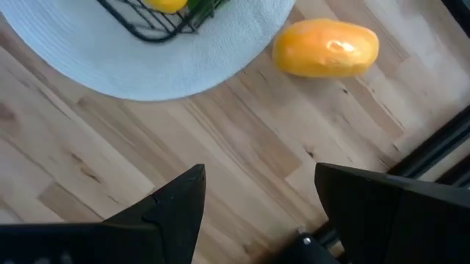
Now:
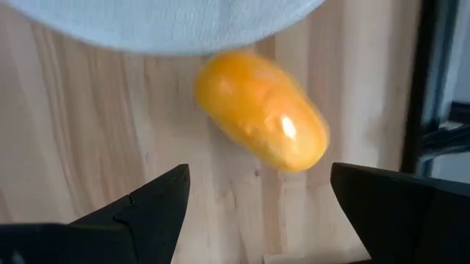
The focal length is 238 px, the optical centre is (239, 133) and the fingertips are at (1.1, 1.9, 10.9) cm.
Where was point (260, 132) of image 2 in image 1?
[330, 57]
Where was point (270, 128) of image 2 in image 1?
[333, 51]
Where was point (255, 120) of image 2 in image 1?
[322, 52]
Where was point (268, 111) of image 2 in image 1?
[325, 43]
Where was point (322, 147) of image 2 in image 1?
[374, 39]
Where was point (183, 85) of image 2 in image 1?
[265, 74]
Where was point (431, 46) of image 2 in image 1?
out of view
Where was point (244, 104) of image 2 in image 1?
[309, 50]
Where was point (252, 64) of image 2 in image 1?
[295, 30]
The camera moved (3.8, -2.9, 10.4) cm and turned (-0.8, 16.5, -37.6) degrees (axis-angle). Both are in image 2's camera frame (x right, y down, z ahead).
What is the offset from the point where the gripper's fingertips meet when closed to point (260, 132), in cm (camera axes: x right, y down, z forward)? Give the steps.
In image 1: (330, 57)
Lens distortion: small
With the camera's turn undone = (330, 57) rotated by (0.8, -16.5, 37.6) degrees = (287, 105)
Parallax in x = 287 - 260 = 27 px
Pixels from centre = 287 - 239 = 48 px
Depth = (focal length * move right - pixels from centre * move ahead) / parallax = (238 * 3.8 - 48 * 10.4) / 27 = (904.4 - 499.2) / 27 = 405.2 / 27 = 15.0 cm
Right of the camera = (x - centre x) * depth / focal length = (260 - 239) * 15.0 / 238 = 1.3 cm
Down from the camera = (y - centre y) * depth / focal length = (132 - 133) * 15.0 / 238 = -0.1 cm
From the fingertips = (right, down, depth) - fingertips = (1.3, -0.1, 15.0) - (1.1, 1.9, 10.9) = (0.2, -2.0, 4.1) cm
Between the fingers? no
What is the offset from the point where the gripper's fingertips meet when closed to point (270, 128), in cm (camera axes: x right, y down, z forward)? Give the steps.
In image 1: (333, 51)
Lens distortion: small
With the camera's turn undone = (333, 51) rotated by (0.8, -16.5, 37.6) degrees = (293, 103)
Parallax in y = 103 - 128 = -25 px
Pixels from centre = 103 - 133 = -30 px
Depth = (focal length * move down - pixels from centre * move ahead) / parallax = (238 * (-2.9) - (-30) * 10.4) / (-25) = (-690.2 - (-312)) / (-25) = -378.2 / (-25) = 15.1 cm
Right of the camera = (x - centre x) * depth / focal length = (270 - 239) * 15.1 / 238 = 2.0 cm
Down from the camera = (y - centre y) * depth / focal length = (128 - 133) * 15.1 / 238 = -0.3 cm
From the fingertips = (right, down, depth) - fingertips = (2.0, -0.3, 15.1) - (1.1, 1.9, 10.9) = (0.9, -2.2, 4.2) cm
Between the fingers? no
